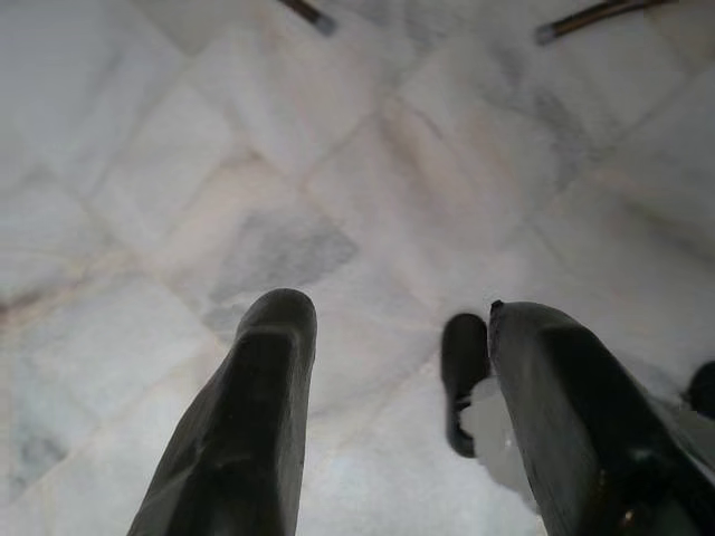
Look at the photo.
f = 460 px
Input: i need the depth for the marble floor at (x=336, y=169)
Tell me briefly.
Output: Maybe 0.694 m.
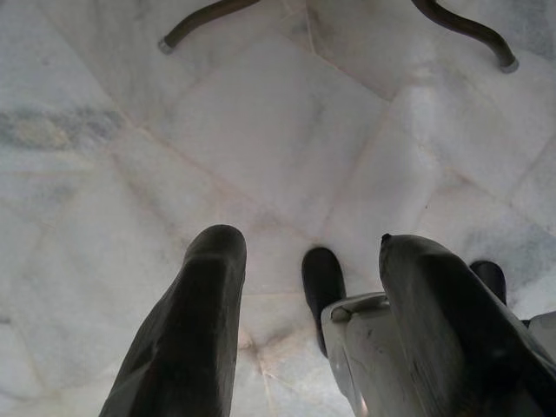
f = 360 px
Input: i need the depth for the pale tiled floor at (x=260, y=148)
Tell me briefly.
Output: Maybe 0.656 m.
